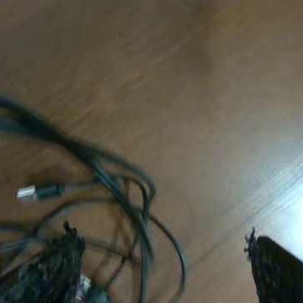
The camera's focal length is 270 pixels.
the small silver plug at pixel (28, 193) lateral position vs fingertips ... Left by 11.5 centimeters.
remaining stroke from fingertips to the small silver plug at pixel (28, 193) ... 10.9 centimeters.
